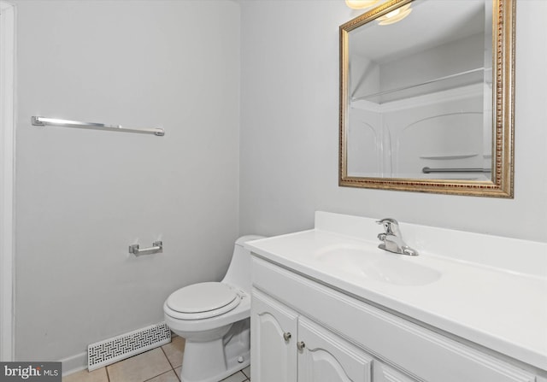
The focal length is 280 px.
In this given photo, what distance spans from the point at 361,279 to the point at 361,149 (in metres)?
0.72

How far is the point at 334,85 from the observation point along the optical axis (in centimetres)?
144

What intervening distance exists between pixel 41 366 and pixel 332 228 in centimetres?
167

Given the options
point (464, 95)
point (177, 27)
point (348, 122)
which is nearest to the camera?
point (464, 95)

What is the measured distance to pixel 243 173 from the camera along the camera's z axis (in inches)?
84.6

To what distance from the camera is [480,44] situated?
97cm

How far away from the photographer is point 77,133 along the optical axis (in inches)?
61.3

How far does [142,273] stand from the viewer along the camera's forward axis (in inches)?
70.7

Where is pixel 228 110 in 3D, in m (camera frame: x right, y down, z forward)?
(-0.34, -0.60, 2.12)

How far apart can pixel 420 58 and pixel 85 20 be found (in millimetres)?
1730

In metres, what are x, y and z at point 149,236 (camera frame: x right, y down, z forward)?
(-0.79, 0.29, 1.82)

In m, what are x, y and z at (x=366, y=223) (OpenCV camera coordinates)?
(0.42, 0.15, 1.28)

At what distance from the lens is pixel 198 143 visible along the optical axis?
78.3 inches

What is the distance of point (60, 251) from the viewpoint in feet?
5.03

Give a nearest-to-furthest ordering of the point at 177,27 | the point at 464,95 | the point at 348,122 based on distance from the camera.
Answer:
the point at 464,95, the point at 348,122, the point at 177,27

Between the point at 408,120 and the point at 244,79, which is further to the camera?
the point at 244,79

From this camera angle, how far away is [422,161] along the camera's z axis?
1129mm

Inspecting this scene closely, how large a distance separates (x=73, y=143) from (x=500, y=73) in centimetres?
193

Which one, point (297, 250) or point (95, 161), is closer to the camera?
point (297, 250)

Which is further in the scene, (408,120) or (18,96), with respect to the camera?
(18,96)

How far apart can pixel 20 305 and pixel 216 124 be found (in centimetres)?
151

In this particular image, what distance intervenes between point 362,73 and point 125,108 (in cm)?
136

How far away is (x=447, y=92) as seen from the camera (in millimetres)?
1061
